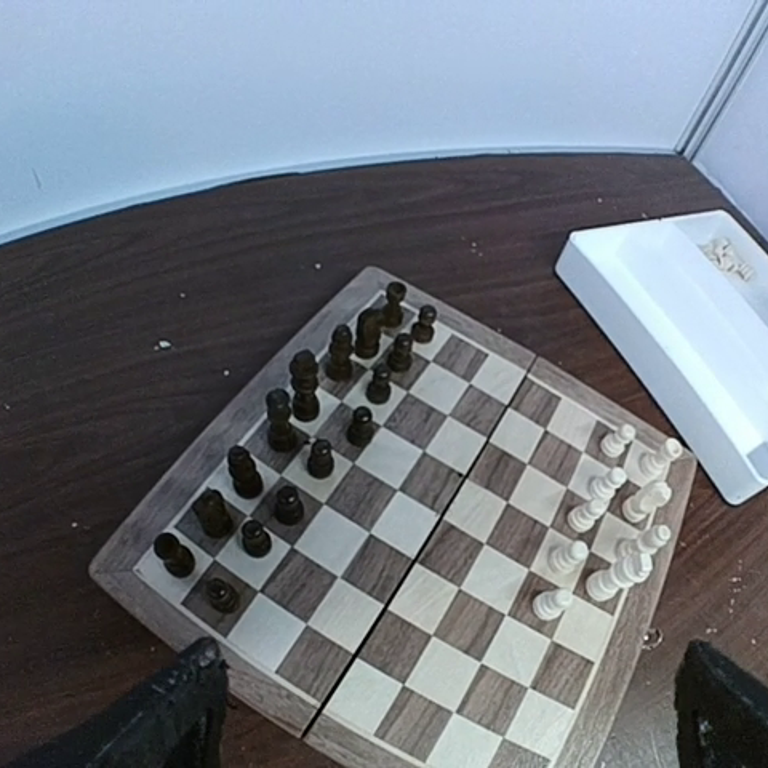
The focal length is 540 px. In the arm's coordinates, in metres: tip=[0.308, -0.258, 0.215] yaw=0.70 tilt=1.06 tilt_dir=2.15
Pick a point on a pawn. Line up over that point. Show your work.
Pawn: pixel (180, 560)
Spot straight below the gripper: (374, 711)
Offset right in the image ≈ -0.105 m
Offset up in the image ≈ 0.061 m
Image right, in the arm's axes = (cos(yaw), sin(yaw)) = (cos(0.70), sin(0.70)) = (0.765, 0.644)
Image up, in the arm's axes = (-sin(yaw), cos(yaw)) = (-0.644, 0.765)
Move = offset right × image right + offset up × image up = -0.105 × (0.765, 0.644) + 0.061 × (-0.644, 0.765) = (-0.120, -0.021) m
Target = tip + move = (0.308, -0.258) + (-0.120, -0.021) = (0.188, -0.279) m
Length of the move = √((-0.120)² + (-0.021)²) = 0.122 m
Lined up already (within 0.02 m)? 0.122 ≥ 0.02, so no
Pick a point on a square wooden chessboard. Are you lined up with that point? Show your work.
Square wooden chessboard: pixel (386, 636)
Spot straight below the gripper: (374, 711)
Offset right in the image ≈ 0.004 m
Offset up in the image ≈ 0.040 m
Image right, in the arm's axes = (cos(yaw), sin(yaw)) = (cos(0.70), sin(0.70)) = (0.765, 0.644)
Image up, in the arm's axes = (-sin(yaw), cos(yaw)) = (-0.644, 0.765)
Move = offset right × image right + offset up × image up = 0.004 × (0.765, 0.644) + 0.040 × (-0.644, 0.765) = (-0.023, 0.033) m
Target = tip + move = (0.308, -0.258) + (-0.023, 0.033) = (0.285, -0.225) m
Length of the move = √((-0.023)² + 0.033²) = 0.040 m
Lined up (within 0.02 m)? 0.040 ≥ 0.02, so no
